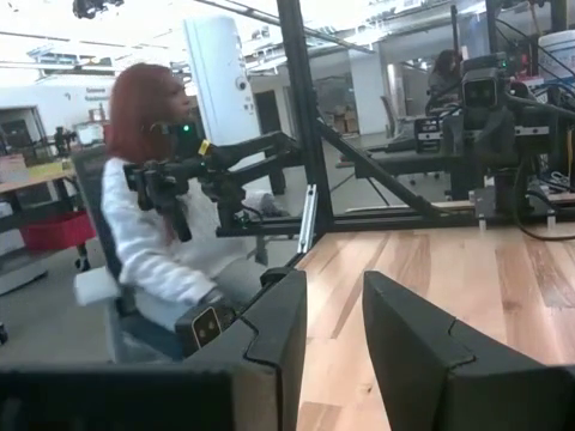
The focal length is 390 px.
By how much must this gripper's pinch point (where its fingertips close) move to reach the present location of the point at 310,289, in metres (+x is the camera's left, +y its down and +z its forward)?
(-0.022, 0.092, 0.481)

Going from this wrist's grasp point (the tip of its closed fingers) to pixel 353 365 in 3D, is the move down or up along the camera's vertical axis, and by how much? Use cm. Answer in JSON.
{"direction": "down", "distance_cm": 13.6}

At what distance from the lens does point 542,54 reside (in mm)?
1292

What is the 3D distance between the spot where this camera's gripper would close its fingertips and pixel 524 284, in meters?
0.478

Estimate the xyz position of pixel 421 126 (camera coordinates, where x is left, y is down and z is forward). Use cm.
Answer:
(-20.4, -13.6, 59.0)

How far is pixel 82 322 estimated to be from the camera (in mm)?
2655

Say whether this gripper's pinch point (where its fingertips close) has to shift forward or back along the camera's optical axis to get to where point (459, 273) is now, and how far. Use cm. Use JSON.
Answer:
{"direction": "forward", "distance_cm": 43.7}

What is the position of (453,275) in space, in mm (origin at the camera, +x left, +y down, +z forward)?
(-234, 85, 542)

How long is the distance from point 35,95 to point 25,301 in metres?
2.766

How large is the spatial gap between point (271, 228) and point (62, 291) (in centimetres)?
312.6

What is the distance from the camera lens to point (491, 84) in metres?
0.521

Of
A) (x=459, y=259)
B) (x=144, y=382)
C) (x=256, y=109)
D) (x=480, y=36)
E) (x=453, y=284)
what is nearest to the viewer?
(x=144, y=382)

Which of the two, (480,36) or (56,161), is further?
(56,161)

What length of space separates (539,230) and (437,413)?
694 mm

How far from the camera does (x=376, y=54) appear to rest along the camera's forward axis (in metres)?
4.373

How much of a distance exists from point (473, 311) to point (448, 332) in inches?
17.11

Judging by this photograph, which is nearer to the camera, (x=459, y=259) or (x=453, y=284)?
(x=453, y=284)

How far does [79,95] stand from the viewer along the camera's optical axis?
4913 mm

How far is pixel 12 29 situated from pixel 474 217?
5658 mm

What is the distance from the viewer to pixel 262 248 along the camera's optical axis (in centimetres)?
84.9

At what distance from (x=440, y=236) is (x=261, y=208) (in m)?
0.440

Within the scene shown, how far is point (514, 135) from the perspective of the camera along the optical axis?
1.724 ft

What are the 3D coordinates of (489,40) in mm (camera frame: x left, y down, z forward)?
(-509, -442, 966)

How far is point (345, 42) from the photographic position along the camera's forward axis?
4542 mm

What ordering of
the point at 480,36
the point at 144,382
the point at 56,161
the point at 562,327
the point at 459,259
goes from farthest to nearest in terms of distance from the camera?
the point at 56,161 > the point at 480,36 > the point at 459,259 > the point at 562,327 > the point at 144,382

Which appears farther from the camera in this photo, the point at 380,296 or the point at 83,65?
the point at 83,65

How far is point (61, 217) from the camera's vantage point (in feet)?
10.384
